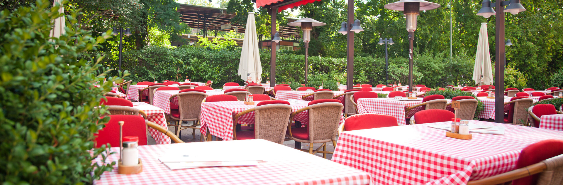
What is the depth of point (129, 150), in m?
1.248
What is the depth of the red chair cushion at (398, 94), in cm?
649.6
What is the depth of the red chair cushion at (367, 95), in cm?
600.4
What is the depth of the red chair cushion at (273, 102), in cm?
364.8
